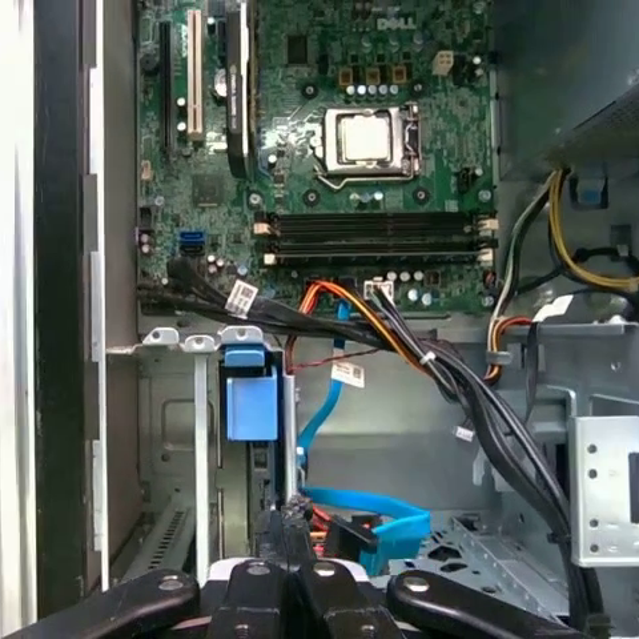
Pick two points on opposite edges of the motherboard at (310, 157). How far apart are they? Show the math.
Real size ~ 24.3 cm
Edges: (139, 157), (491, 157)
Apparent size = 491 - 139 = 352 px
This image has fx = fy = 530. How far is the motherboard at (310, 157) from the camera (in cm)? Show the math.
Distance from the camera = focal length * real size / apparent size = 530 * 24.3 / 352 = 36.6 cm
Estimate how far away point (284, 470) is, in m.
0.230
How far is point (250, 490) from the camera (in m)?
0.227
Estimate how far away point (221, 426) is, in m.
0.225
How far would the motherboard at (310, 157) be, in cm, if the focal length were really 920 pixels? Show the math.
Distance from the camera = focal length * real size / apparent size = 920 * 24.3 / 352 = 63.5 cm
